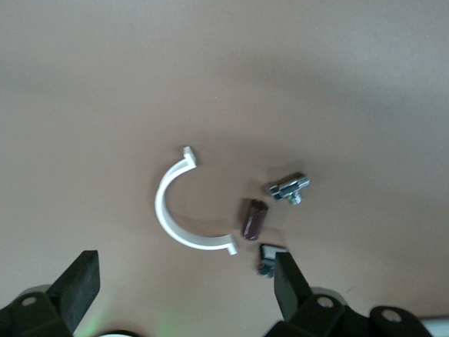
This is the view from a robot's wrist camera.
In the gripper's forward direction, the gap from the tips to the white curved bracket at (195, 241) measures 33 centimeters.
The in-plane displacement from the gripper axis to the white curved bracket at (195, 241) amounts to 1 centimeter left and 11 centimeters down.
